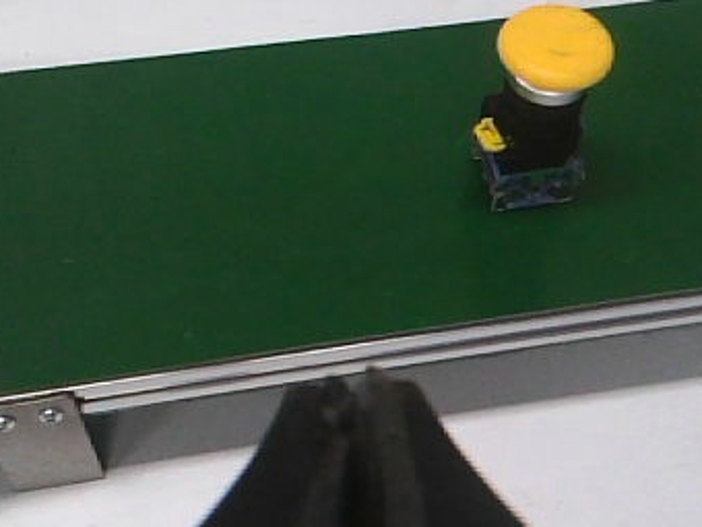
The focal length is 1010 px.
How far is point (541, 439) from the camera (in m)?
0.410
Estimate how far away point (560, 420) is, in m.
0.415
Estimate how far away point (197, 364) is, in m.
0.345
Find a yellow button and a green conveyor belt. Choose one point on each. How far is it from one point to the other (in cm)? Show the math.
Yellow button: pixel (552, 46), depth ≈ 34.6 cm
Green conveyor belt: pixel (7, 232), depth ≈ 37.4 cm
Gap in the image plane ≈ 20.5 cm
Depth gap = 37.4 - 34.6 = 2.8 cm
Straight-line distance = sqrt(gap in the image plane^2 + depth gap^2) = sqrt(20.5^2 + 2.8^2) = 20.7 cm
